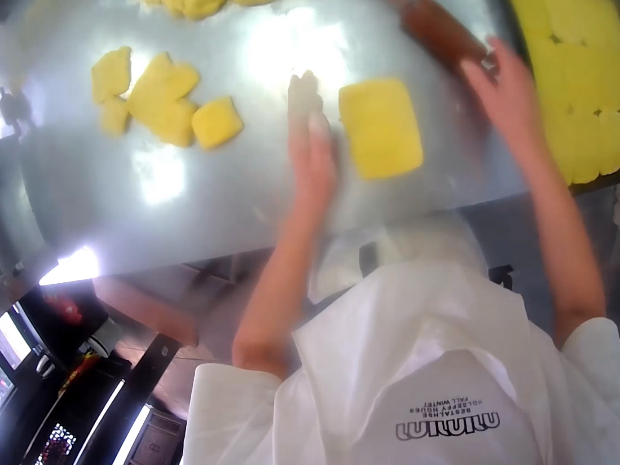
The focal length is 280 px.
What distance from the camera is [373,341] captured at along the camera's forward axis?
217 millimetres

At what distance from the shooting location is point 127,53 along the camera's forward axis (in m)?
0.35

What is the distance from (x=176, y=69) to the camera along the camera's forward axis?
358 millimetres

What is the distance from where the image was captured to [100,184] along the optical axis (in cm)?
47.5

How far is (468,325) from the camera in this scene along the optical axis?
0.21 metres

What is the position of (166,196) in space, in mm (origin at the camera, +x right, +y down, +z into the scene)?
(-275, -64, 473)

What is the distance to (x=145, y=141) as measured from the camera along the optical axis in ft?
1.34

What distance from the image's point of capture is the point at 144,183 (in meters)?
0.46

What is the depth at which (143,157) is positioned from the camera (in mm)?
425

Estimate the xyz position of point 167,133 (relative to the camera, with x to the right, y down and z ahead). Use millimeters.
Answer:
(-244, -162, 400)

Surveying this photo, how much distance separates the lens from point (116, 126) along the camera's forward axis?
1.305 ft
